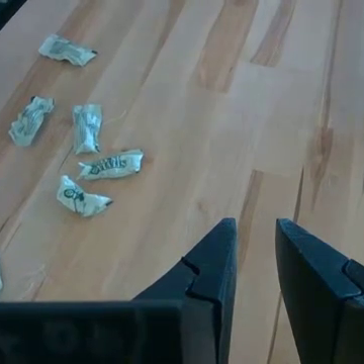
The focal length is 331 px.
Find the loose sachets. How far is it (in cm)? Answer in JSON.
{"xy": [97, 167], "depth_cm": 28.3}
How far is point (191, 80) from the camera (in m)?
0.343
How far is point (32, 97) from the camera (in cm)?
32.5
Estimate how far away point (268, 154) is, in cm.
30.4
